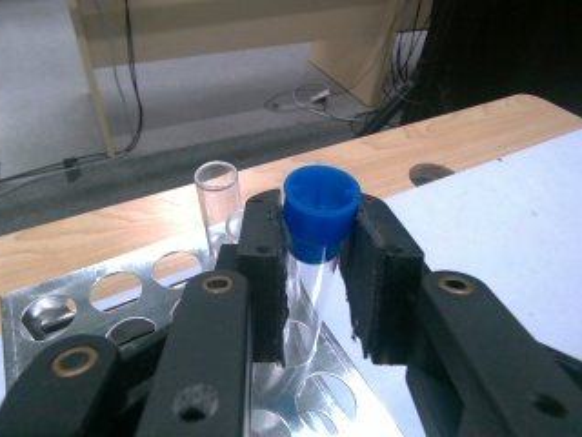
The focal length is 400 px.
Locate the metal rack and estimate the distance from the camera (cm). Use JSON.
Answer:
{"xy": [70, 315], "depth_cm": 13.4}

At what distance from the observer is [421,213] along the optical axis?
0.302 m

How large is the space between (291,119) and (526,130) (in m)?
1.355

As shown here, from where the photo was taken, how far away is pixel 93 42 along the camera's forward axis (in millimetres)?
1182

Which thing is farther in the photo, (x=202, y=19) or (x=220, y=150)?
(x=220, y=150)

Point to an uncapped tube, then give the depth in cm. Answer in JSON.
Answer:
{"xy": [217, 203], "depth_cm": 12.6}

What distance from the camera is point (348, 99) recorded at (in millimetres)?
1899

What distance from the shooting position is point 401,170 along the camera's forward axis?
1.229ft

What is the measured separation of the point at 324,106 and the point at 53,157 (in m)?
1.154

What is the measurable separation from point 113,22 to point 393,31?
1.075 m

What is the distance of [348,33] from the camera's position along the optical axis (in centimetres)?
159.6

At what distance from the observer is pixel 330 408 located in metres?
0.120

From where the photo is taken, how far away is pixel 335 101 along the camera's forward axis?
1875 mm

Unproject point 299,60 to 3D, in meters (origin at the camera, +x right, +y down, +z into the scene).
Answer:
(0.044, -0.887, 2.227)

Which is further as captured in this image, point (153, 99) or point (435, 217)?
point (153, 99)

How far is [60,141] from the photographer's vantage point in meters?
1.502

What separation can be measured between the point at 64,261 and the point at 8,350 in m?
0.155

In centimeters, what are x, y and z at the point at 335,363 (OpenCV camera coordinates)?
(1.4, 4.4, 12.2)

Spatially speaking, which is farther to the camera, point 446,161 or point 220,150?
point 220,150

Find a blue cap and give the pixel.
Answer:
(319,213)
